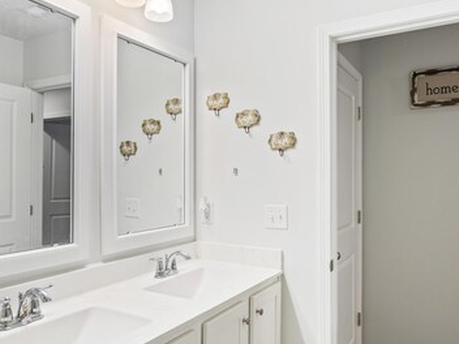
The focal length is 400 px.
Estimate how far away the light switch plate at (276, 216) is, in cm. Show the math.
Endpoints: (277, 204), (277, 229)
Physical size ≈ 13.4 cm
Size in the image = 229 − 204 = 25 px
Distance from the camera = focal length × physical size ÷ size in the image = 400 × 13.4 ÷ 25 = 214.4 cm
